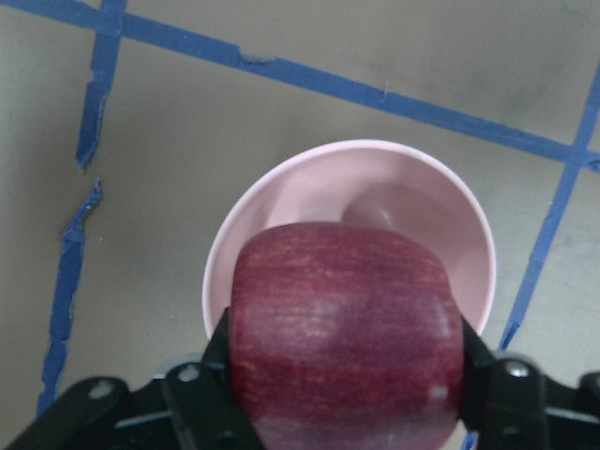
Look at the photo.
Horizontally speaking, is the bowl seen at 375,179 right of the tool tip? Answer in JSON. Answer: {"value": true}
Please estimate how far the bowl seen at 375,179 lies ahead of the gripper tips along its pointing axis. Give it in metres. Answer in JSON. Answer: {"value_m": 0.074}
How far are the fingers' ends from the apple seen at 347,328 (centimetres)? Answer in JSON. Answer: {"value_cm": 3.8}
